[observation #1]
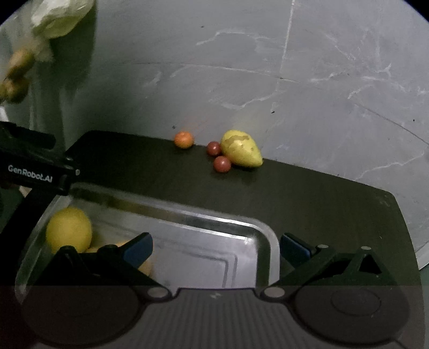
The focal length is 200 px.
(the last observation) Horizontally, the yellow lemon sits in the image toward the left.
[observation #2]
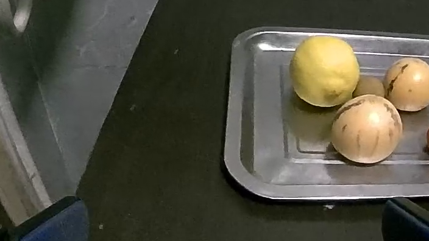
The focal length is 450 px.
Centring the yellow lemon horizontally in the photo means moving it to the left.
